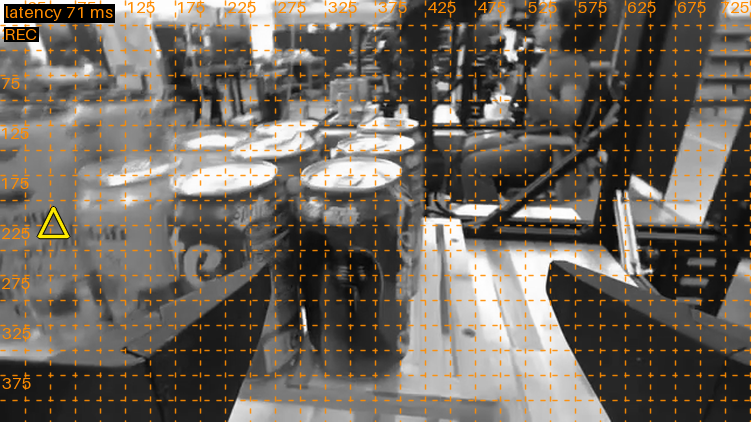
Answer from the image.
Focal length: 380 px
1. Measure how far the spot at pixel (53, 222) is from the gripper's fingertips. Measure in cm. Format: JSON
{"estimate_cm": 23.1}
